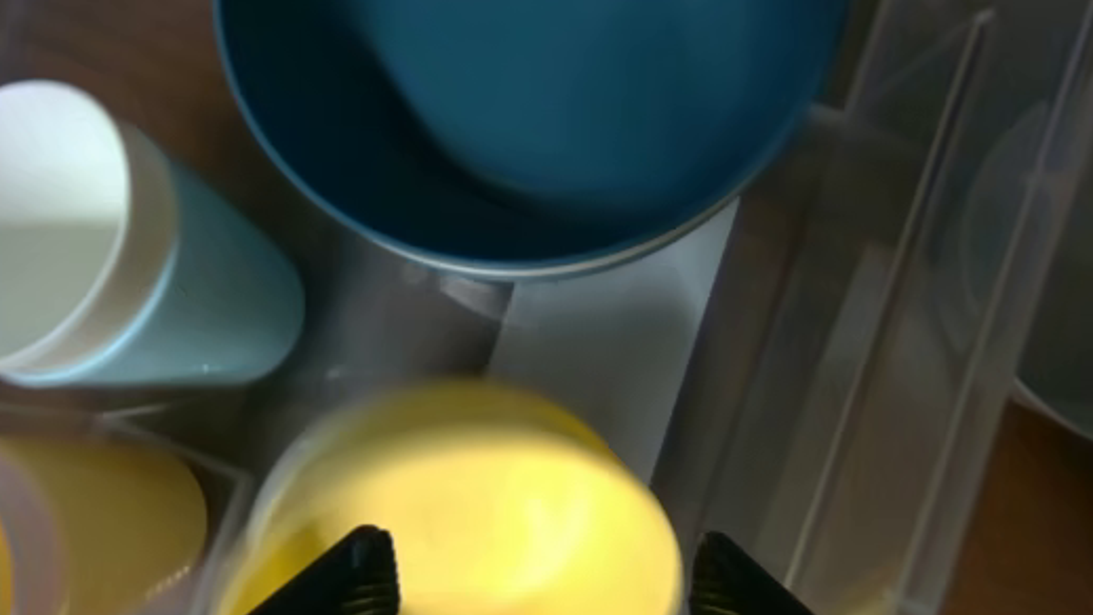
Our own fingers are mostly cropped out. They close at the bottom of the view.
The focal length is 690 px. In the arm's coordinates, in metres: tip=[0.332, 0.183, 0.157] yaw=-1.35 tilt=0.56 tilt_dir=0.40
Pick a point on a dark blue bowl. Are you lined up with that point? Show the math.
Dark blue bowl: at (521, 110)
Spot straight below the gripper: (584, 482)
Error right in the image ≈ -0.022 m
Error up in the image ≈ 0.134 m
Image right, in the arm's axes = (cos(yaw), sin(yaw)) = (cos(-1.35), sin(-1.35)) = (0.219, -0.976)
Image up, in the arm's axes = (-sin(yaw), cos(yaw)) = (0.976, 0.219)
Move = error right × image right + error up × image up = -0.022 × (0.219, -0.976) + 0.134 × (0.976, 0.219) = (0.126, 0.051) m
Target = tip + move = (0.332, 0.183) + (0.126, 0.051) = (0.458, 0.234) m
Distance to move = √(0.126² + 0.051²) = 0.136 m
Lined up (within 0.02 m)? 0.136 ≥ 0.02, so no
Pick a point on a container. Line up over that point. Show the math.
Container: at (847, 378)
Spot straight below the gripper: (584, 482)
Error right in the image ≈ 0.097 m
Error up in the image ≈ 0.040 m
Image right, in the arm's axes = (cos(yaw), sin(yaw)) = (cos(-1.35), sin(-1.35)) = (0.219, -0.976)
Image up, in the arm's axes = (-sin(yaw), cos(yaw)) = (0.976, 0.219)
Move = error right × image right + error up × image up = 0.097 × (0.219, -0.976) + 0.040 × (0.976, 0.219) = (0.060, -0.086) m
Target = tip + move = (0.332, 0.183) + (0.060, -0.086) = (0.392, 0.097) m
Distance to move = √(0.060² + (-0.086)²) = 0.105 m
Lined up before moving (within 0.02 m)? 0.105 ≥ 0.02, so no
